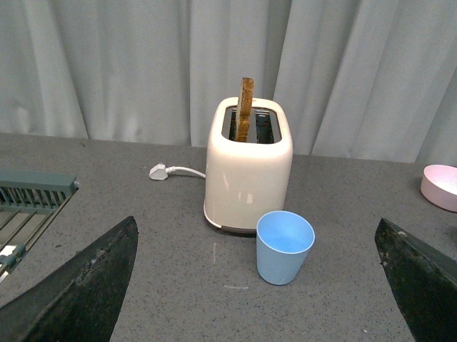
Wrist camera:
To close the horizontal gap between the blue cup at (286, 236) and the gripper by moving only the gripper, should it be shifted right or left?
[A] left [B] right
[B]
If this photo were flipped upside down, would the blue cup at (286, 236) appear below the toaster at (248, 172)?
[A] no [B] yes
[A]
